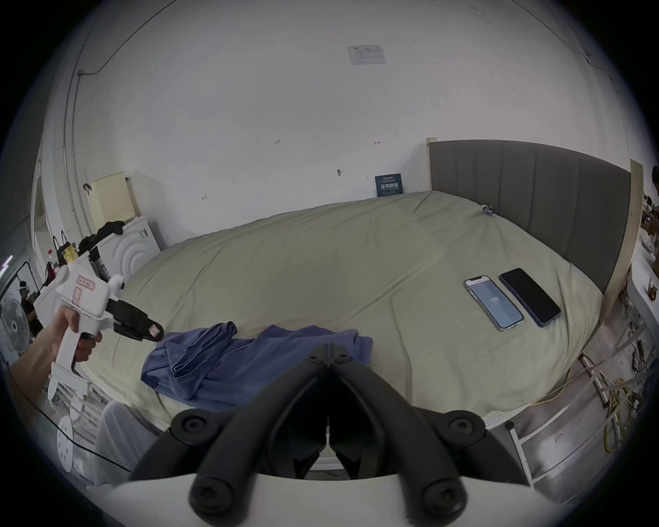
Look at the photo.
> what is distance of the point at (405,376) to the camera
Tell me briefly.
Estimated at 0.231 m.
> Taking 0.4 m as the threshold, is the point at (443,110) beyond it from the camera?
Yes
> quick q: the point at (257,280) under 0.8 m from the cam?
Yes
